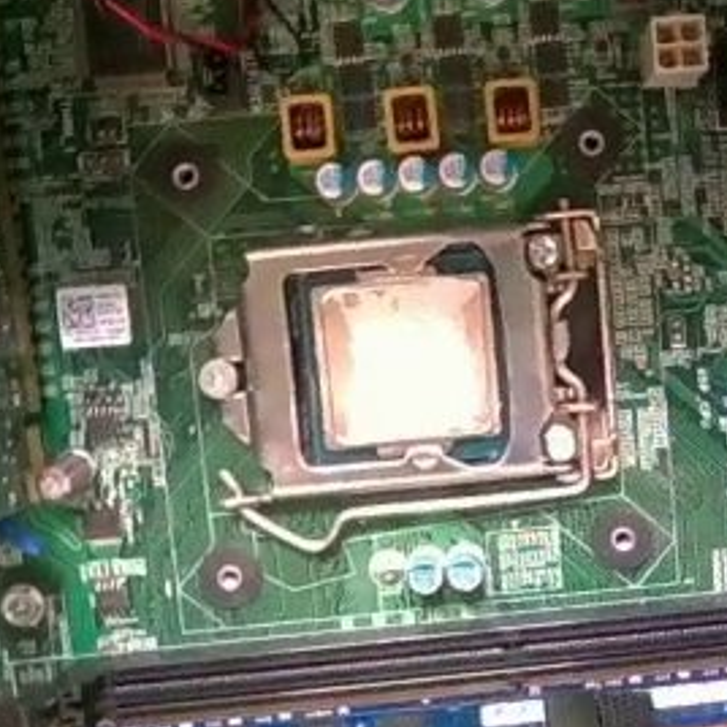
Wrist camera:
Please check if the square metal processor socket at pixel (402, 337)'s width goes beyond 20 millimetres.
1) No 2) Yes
2
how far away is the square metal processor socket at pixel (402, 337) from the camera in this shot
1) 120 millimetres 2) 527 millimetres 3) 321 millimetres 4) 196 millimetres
4
